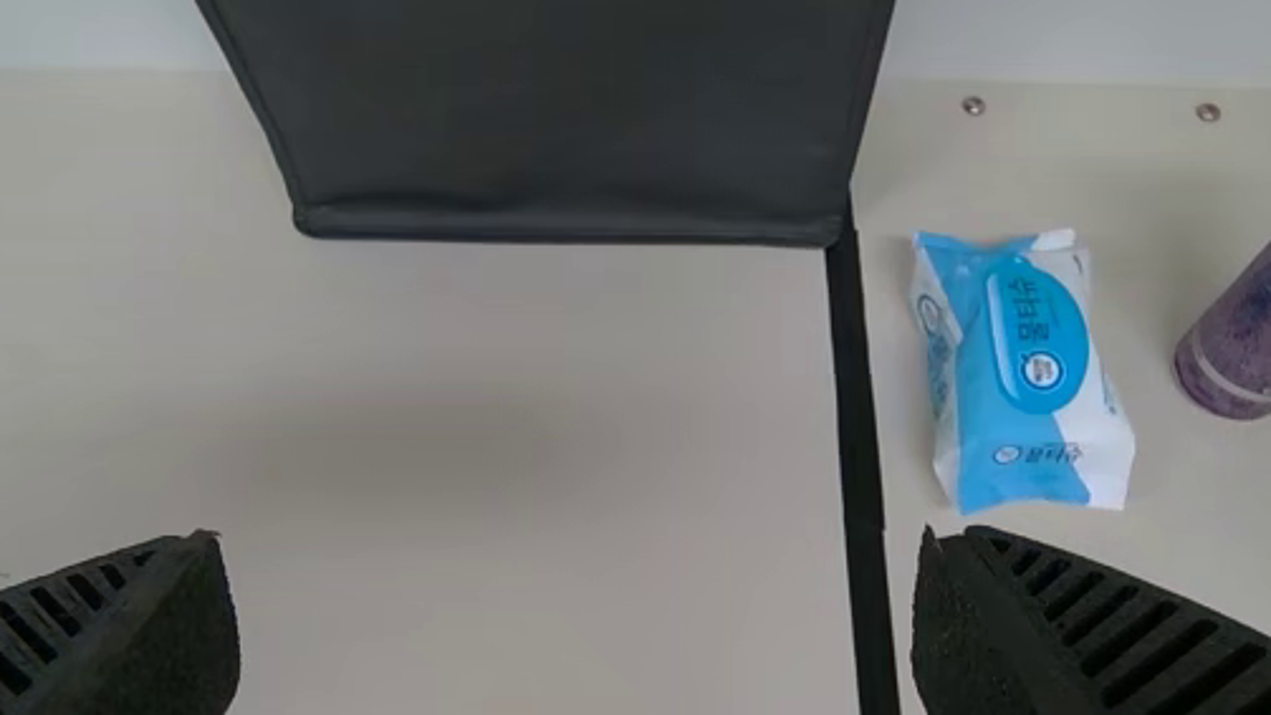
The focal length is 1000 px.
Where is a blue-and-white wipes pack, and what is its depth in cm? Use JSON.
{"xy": [1024, 395], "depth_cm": 44.2}
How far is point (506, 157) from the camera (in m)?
0.487
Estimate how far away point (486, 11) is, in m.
0.406
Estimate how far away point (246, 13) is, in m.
0.411
